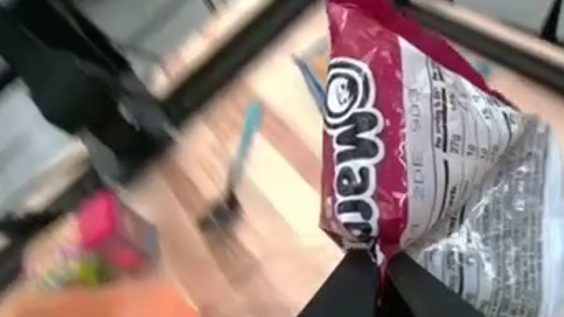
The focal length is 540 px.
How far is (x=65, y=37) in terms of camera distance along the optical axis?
1048 mm

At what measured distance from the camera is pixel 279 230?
1.872 ft

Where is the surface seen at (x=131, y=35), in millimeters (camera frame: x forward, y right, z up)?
(3002, -804, 659)

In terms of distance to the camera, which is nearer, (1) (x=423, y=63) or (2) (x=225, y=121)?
(1) (x=423, y=63)

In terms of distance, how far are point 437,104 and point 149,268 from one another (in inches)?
22.49

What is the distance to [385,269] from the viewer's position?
9.4 centimetres

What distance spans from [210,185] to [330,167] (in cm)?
57.3

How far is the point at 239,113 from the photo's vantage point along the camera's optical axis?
726mm

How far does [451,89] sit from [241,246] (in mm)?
484

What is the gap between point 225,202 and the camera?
2.101ft

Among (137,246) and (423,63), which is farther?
(137,246)

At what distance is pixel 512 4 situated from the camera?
6.058 feet

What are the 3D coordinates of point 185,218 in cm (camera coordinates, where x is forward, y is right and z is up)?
(65.9, -11.5, -7.3)

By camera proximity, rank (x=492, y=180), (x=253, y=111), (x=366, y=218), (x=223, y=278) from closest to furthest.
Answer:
(x=366, y=218)
(x=492, y=180)
(x=223, y=278)
(x=253, y=111)

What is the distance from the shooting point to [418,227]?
0.355 ft

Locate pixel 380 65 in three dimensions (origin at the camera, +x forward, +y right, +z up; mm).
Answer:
(111, 21, 19)

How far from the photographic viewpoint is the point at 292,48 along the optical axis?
2.469 ft

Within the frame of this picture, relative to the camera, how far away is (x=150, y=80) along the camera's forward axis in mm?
886

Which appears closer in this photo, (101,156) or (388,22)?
(388,22)

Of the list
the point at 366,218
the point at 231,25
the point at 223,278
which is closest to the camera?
the point at 366,218

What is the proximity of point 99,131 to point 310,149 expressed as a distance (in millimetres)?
304

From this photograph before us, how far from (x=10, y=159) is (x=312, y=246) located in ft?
9.461

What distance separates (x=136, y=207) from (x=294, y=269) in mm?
283
